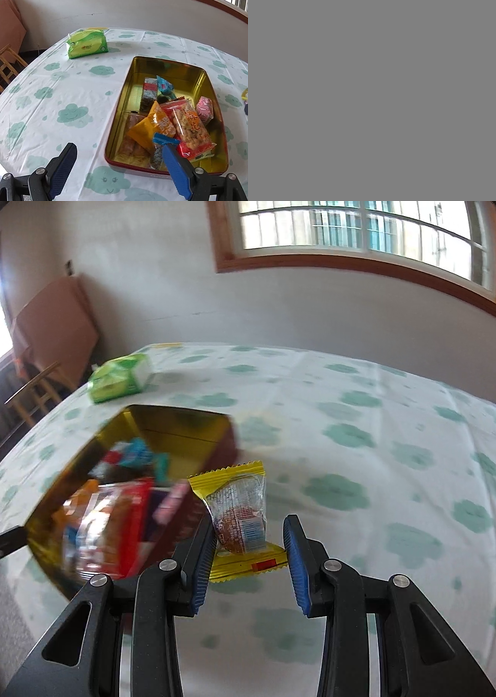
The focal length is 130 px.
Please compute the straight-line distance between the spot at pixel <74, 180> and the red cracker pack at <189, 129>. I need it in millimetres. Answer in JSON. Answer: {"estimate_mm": 186}
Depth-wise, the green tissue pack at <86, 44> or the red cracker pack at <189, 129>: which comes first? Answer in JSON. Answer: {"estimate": "red cracker pack"}
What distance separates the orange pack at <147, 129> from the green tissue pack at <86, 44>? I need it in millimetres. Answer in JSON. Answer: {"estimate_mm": 326}
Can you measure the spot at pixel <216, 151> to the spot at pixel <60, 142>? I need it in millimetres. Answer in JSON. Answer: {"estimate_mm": 270}
